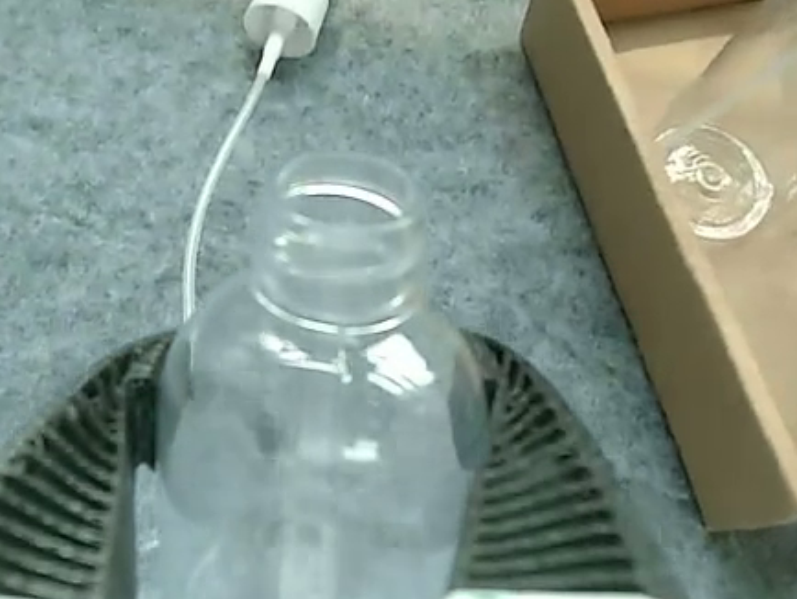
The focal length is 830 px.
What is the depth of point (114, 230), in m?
0.23
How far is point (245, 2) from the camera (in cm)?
27.0
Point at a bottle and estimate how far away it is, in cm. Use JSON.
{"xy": [322, 410], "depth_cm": 11.6}
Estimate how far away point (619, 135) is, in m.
0.21
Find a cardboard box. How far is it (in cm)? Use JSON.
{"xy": [639, 0], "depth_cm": 26.1}
